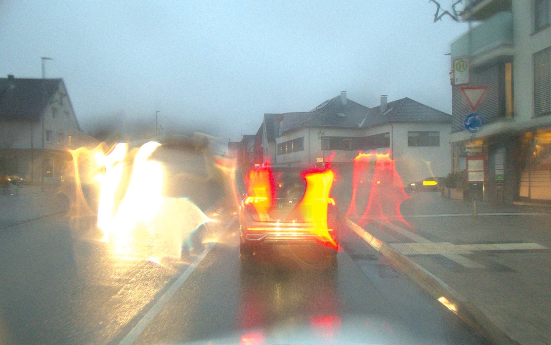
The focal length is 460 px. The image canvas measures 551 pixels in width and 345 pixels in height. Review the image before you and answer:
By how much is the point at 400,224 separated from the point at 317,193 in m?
5.05

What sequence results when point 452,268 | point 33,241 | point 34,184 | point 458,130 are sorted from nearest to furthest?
point 452,268 → point 33,241 → point 458,130 → point 34,184

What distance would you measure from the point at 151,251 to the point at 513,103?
1726 cm

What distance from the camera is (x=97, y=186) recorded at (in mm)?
38936

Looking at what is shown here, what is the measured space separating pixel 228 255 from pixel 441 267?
3.63 m

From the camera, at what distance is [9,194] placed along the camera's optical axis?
24315 millimetres

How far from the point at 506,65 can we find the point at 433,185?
24.1 meters

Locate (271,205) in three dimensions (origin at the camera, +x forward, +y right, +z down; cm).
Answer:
(773, -14, 57)

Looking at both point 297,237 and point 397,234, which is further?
point 397,234

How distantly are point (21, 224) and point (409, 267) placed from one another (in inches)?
383

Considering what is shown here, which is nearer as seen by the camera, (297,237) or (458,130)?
(297,237)

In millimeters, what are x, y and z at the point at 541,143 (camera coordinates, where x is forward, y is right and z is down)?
(18321, 10362, -980)

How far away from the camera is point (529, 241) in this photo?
28.2ft

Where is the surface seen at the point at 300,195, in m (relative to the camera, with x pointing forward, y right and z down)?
(7.76, 0.35, 0.42)

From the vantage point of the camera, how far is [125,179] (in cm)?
2740

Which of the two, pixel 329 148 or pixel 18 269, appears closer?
pixel 18 269

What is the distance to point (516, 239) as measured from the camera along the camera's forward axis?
8.94 metres

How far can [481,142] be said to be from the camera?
23936 mm

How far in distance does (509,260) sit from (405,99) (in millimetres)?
52349

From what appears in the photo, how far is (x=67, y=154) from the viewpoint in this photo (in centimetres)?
5759

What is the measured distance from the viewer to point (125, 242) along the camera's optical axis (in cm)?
962

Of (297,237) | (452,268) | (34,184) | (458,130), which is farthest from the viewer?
(34,184)

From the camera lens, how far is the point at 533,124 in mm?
18570
